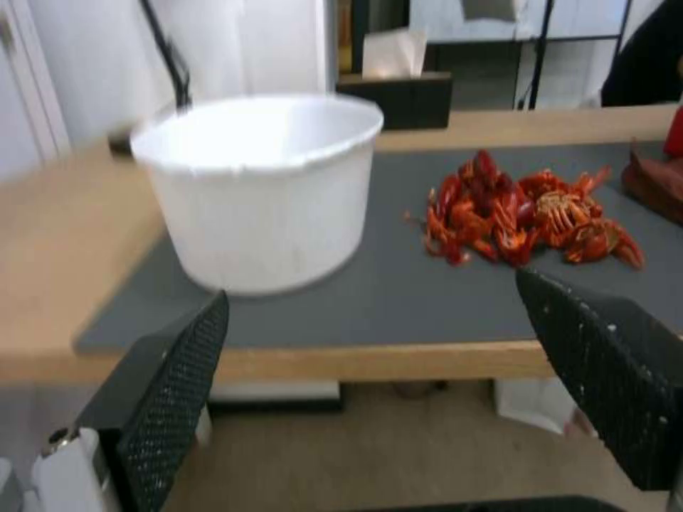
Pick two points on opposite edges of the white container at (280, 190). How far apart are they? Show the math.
True size ≈ 16.9 cm
Endpoints: (161, 209), (369, 177)
Size in pixels = √((369 − 161)² + (209 − 177)²) = 210 px
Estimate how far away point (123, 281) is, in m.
0.318
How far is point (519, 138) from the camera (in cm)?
64.9
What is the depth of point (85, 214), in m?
0.447
